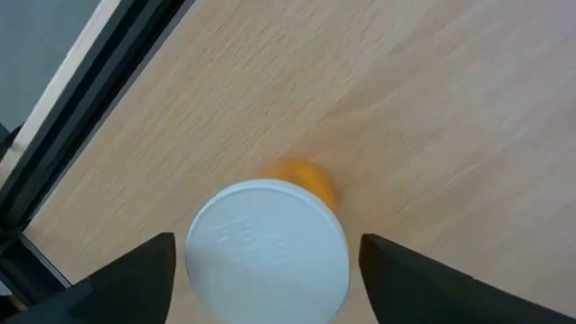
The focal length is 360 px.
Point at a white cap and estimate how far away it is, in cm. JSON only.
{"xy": [265, 273], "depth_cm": 9.3}
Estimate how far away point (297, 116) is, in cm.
14.6
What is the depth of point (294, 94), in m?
0.145
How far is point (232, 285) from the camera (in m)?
0.096
